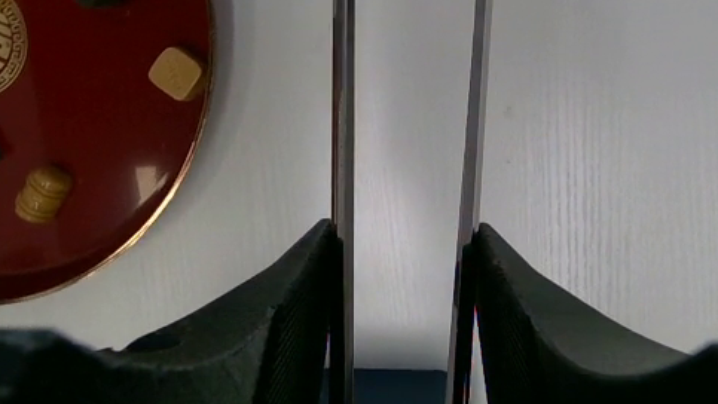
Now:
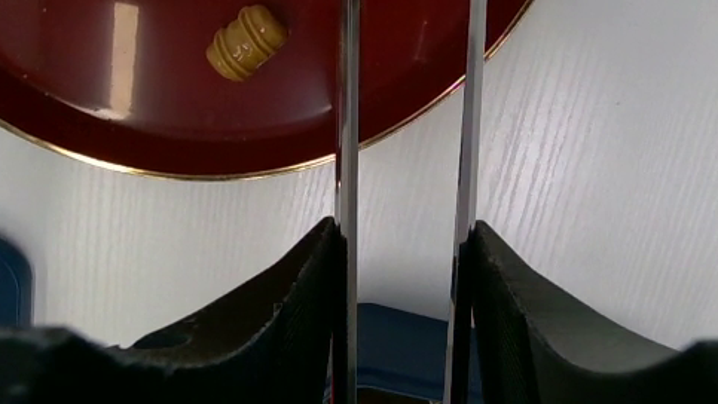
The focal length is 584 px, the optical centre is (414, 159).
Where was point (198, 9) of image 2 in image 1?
[10, 180]
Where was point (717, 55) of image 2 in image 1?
[389, 105]
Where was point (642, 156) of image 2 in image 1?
[364, 196]
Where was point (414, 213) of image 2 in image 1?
[206, 286]
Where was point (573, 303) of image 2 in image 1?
on the gripper
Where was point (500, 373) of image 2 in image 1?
on the gripper
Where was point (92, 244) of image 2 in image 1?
out of view
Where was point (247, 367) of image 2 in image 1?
on the gripper
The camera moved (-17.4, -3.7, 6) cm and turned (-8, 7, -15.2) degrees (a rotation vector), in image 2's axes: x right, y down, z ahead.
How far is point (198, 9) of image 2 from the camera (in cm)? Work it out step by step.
In image 1: (10, 180)
Lens distortion: small
With the camera's turn undone = (10, 180) rotated by (8, -7, 15.2) degrees = (-93, -33)
Shift in x = -93 - 198 = -291 px
Pixels from centre = -93 - 414 = -507 px
Depth = (focal length · move right - pixels from centre · move ahead) / shift = (584 · (-17.4) - (-507) · 6) / (-291) = (-10161.6 - (-3042)) / (-291) = -7119.6 / (-291) = 24.5 cm
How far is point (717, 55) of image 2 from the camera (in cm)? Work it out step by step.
In image 1: (389, 105)
Lens distortion: small
With the camera's turn undone = (389, 105) rotated by (8, -7, 15.2) degrees = (343, 6)
Shift in x = 343 - 717 = -374 px
Pixels from centre = 343 - 414 = -71 px
Depth = (focal length · move right - pixels from centre · move ahead) / shift = (584 · (-17.4) - (-71) · 6) / (-374) = (-10161.6 - (-426)) / (-374) = -9735.6 / (-374) = 26.0 cm
